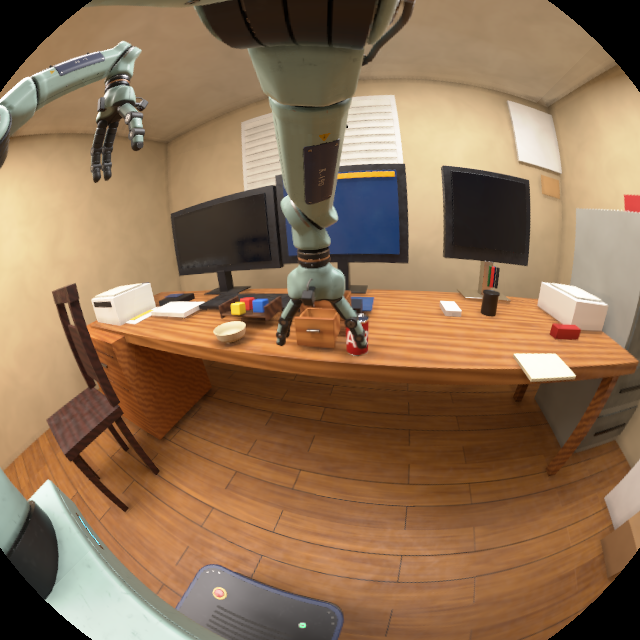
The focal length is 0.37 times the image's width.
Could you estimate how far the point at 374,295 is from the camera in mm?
1243

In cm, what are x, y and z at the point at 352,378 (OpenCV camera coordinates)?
(9.5, 17.2, 67.7)

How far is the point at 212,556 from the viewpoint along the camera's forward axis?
577 mm

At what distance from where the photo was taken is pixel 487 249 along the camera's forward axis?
1.007 metres

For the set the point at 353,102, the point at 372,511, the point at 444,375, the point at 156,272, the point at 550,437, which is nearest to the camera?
the point at 444,375

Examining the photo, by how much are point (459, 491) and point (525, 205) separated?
1523mm

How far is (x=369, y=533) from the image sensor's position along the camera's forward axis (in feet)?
2.338

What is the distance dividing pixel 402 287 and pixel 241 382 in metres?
1.677

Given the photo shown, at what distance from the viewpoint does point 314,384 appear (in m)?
1.794

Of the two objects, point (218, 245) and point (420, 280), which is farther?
point (420, 280)

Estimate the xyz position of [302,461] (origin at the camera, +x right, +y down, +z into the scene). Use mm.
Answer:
(-96, 774, 1134)

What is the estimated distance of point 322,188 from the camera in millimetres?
268

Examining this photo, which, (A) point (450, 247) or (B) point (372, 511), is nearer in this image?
(B) point (372, 511)

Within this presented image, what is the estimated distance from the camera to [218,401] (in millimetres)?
1623

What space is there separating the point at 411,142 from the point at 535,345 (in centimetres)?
192.9

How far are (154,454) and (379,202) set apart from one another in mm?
2000

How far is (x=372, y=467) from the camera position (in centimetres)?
106.0

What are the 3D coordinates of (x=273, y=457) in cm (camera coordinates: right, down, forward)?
(-26.2, 77.4, 116.1)

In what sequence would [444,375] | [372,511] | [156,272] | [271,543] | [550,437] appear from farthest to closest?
[156,272], [550,437], [372,511], [271,543], [444,375]

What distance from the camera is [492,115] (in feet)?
3.884

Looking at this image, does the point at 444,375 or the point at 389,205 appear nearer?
the point at 444,375

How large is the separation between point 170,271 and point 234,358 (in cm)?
264.7

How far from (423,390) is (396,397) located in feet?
0.750
